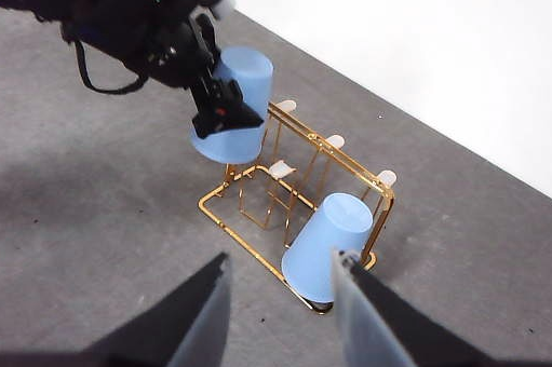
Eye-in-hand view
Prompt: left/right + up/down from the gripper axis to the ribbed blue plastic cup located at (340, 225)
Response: right by 5.2 cm, down by 15.8 cm

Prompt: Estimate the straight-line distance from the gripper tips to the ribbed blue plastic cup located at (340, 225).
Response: 36.3 cm

